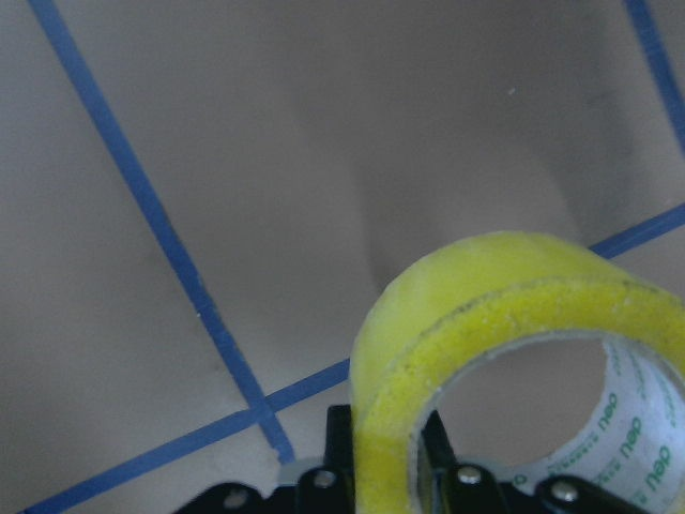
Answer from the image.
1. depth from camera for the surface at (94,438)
About 10.1 in.
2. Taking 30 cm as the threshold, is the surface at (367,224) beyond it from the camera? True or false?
False
